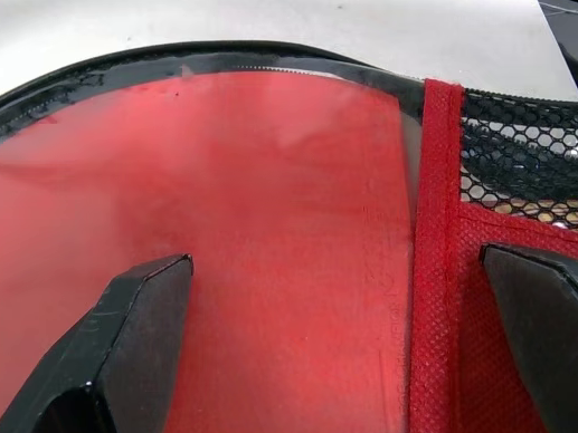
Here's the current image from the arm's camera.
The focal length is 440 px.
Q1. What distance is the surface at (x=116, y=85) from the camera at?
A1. 14.0 centimeters

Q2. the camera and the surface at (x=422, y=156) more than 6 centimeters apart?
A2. Yep

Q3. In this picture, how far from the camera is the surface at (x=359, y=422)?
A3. 9.2 centimeters

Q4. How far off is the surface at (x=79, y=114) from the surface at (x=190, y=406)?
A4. 9.4 centimeters

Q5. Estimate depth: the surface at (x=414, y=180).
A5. 11.9 centimeters

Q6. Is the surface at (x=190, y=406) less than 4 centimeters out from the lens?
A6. Nope

